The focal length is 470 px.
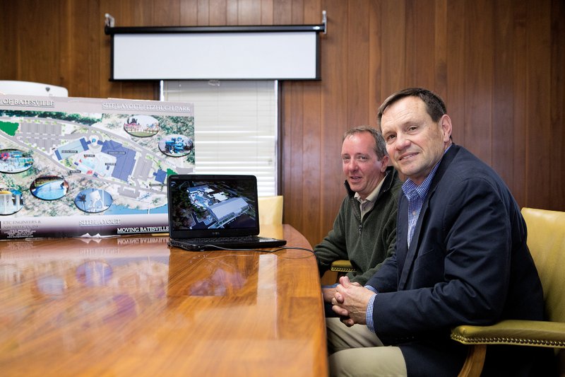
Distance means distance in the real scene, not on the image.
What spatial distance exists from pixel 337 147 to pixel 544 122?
1.77 m

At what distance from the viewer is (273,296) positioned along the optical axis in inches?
37.4

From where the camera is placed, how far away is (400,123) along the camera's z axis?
5.09 feet

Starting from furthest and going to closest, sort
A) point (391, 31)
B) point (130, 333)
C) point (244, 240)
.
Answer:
1. point (391, 31)
2. point (244, 240)
3. point (130, 333)

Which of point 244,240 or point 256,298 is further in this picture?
point 244,240

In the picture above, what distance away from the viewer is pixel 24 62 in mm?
4289

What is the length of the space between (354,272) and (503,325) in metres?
1.14

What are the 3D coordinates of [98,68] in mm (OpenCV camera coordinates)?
(-1649, -1070, 4246)

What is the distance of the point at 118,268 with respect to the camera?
1.25 meters

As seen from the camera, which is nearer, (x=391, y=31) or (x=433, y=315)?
(x=433, y=315)

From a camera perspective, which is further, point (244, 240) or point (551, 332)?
point (244, 240)

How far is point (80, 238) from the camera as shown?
1905mm

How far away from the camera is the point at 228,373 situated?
546 mm

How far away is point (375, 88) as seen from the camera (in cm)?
411

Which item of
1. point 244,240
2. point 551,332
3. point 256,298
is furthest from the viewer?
point 244,240

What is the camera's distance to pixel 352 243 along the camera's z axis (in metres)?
2.25

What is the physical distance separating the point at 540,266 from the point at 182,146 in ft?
4.69

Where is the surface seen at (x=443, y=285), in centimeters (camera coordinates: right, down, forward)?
(41, 24, 120)

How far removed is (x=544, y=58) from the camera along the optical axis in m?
4.03

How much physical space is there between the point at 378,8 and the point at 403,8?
0.22 meters

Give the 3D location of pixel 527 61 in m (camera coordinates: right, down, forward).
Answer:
(2.09, -1.08, 4.04)

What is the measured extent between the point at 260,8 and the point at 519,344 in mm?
3668

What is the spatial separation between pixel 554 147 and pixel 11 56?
15.9 feet
